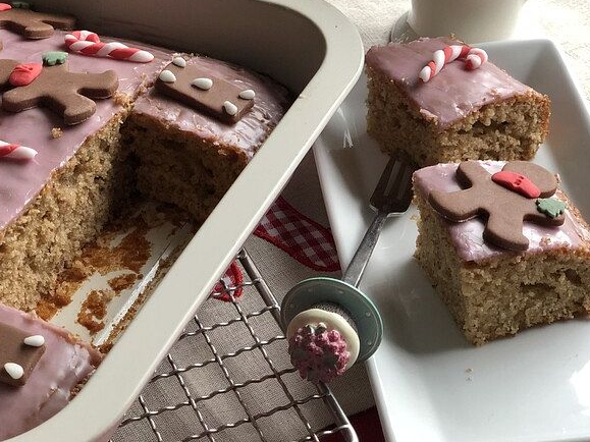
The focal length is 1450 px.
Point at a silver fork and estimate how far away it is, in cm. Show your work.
Pixel: (342, 295)
Edge pixels: (306, 377), (406, 163)
Size in pixels = √((406 − 306)² + (377 − 163)²) = 236 px
Real size ≈ 9.9 cm
Distance = focal length × real size / size in pixels = 1450 × 9.9 / 236 = 60.8 cm
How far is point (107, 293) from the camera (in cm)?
67.8
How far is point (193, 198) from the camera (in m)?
0.712
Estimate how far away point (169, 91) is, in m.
0.689
